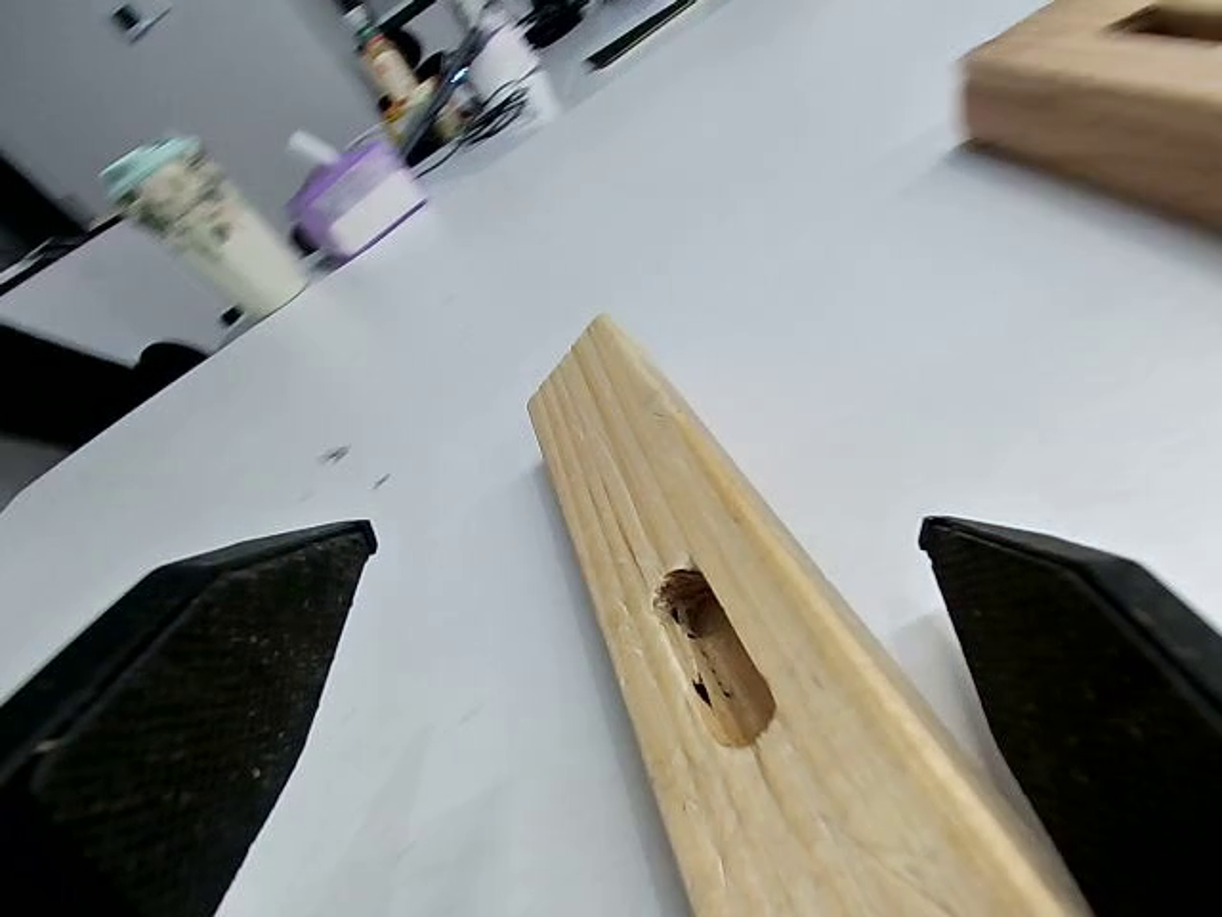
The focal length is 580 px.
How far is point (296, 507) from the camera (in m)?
0.261
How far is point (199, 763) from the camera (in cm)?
6.1
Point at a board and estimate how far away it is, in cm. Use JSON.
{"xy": [816, 791], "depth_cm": 7.5}
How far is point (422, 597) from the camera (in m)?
0.181
